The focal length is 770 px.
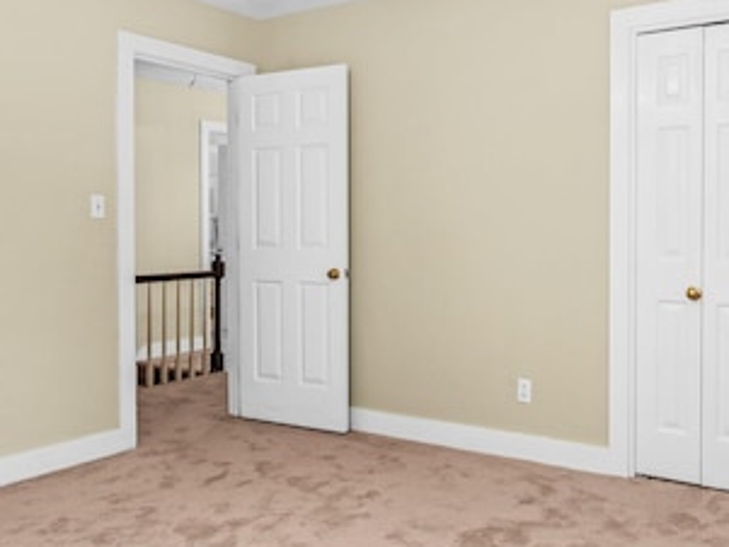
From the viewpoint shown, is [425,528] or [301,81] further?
[301,81]

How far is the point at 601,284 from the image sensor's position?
358cm

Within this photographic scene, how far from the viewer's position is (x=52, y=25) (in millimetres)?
3764

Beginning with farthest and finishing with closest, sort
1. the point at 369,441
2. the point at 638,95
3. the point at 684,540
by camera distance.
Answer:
the point at 369,441, the point at 638,95, the point at 684,540

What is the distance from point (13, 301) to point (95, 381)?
0.60m

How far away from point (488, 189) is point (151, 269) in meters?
4.06

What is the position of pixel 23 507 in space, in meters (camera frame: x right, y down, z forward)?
(-1.40, 0.96, 3.37)

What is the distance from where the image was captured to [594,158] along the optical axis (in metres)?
3.56

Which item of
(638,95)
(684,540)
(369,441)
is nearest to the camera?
(684,540)

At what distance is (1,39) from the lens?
358 cm

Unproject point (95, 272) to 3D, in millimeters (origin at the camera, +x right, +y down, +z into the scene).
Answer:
(-1340, -13, 4016)

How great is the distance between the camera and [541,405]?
12.5 ft

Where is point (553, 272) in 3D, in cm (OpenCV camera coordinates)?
(94, -1, 374)

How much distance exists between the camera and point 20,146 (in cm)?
368

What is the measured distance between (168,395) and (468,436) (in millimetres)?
2425

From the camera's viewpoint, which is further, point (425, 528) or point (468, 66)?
point (468, 66)

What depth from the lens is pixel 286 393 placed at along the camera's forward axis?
462 centimetres

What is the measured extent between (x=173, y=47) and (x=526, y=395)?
2.67 meters

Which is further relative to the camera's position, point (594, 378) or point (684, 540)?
point (594, 378)

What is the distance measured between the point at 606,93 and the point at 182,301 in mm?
4844

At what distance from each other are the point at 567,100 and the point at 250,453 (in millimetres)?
2403

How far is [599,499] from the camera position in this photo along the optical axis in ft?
10.7

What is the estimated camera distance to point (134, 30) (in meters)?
4.10
